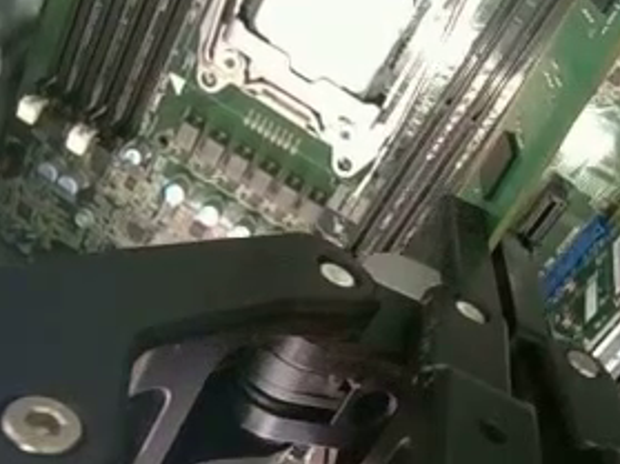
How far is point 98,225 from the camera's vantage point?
0.366 m

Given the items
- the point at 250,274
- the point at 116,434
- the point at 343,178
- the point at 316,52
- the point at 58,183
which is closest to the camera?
the point at 116,434

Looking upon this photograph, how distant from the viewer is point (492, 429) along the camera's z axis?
0.093m

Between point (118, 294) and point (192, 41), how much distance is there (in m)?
0.236

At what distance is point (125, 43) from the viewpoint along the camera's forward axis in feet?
1.057

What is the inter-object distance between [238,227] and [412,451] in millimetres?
250

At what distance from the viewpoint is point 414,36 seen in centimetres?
28.8

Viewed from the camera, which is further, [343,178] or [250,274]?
[343,178]

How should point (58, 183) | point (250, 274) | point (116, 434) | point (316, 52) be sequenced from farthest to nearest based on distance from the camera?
point (58, 183)
point (316, 52)
point (250, 274)
point (116, 434)

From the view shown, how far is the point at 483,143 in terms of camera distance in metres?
0.301

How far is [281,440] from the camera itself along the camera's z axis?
110mm

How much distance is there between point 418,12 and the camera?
11.17 inches

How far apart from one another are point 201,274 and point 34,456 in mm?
36

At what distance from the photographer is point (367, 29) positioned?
0.289 metres

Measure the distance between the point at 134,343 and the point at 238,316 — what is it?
0.015 m

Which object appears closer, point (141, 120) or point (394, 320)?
point (394, 320)

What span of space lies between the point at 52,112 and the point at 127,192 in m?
0.042

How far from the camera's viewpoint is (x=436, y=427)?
89 mm

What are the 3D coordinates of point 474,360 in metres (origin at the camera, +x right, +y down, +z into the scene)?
(0.021, 0.017, 0.111)

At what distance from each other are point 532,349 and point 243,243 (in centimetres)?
4.7

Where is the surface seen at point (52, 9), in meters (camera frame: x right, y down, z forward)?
(-0.090, -0.078, 0.328)

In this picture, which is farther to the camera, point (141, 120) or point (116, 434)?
point (141, 120)

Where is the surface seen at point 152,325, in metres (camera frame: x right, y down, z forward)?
(-0.016, 0.010, 0.092)
